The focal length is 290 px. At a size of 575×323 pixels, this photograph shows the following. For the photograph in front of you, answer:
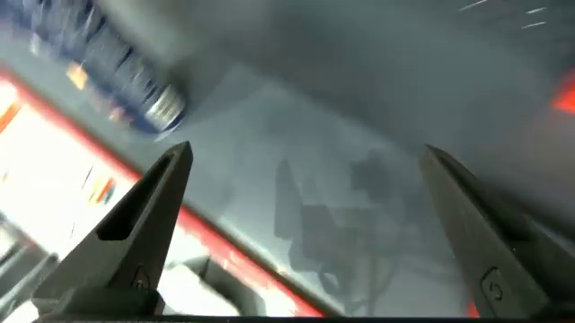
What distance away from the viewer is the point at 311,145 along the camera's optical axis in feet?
0.91

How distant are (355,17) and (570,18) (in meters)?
0.18

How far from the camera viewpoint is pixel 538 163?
24.9cm

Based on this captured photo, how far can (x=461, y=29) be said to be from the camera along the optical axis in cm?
28.7

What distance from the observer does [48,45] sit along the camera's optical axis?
185 mm

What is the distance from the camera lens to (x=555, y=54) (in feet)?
0.85

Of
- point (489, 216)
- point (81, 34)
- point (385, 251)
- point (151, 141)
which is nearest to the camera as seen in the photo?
point (489, 216)

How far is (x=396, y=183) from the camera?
0.26 meters

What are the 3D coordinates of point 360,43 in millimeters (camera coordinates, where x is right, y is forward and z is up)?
(78, 302, 121)

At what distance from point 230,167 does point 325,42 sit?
0.16 m

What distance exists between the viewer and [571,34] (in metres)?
0.25

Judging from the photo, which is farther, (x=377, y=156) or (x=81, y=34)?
(x=377, y=156)

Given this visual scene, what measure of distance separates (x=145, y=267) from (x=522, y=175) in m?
0.29

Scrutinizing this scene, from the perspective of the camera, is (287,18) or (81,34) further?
(287,18)

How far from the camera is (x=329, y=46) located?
307 mm

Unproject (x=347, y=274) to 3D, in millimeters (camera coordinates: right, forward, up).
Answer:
(50, 234, -92)

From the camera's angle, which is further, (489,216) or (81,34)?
(81,34)

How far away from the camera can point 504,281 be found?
0.243 feet

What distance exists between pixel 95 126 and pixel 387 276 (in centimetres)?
30.9

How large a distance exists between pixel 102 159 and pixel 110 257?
0.849 feet

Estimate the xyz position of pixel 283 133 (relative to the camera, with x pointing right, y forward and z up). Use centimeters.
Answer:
(-0.2, 28.5, 2.7)

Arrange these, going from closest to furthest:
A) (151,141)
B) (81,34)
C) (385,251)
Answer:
(81,34) → (385,251) → (151,141)

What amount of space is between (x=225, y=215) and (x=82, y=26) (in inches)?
6.71
